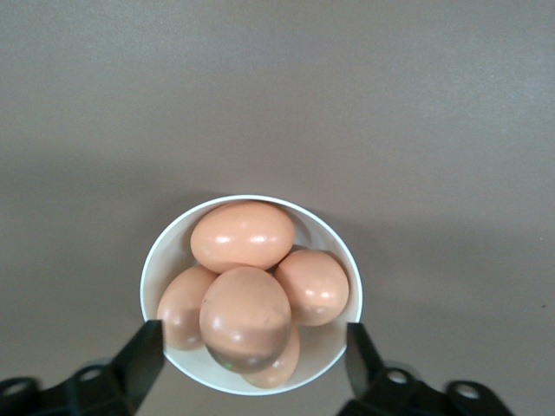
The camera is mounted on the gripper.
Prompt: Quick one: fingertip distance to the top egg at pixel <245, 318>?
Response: 13mm

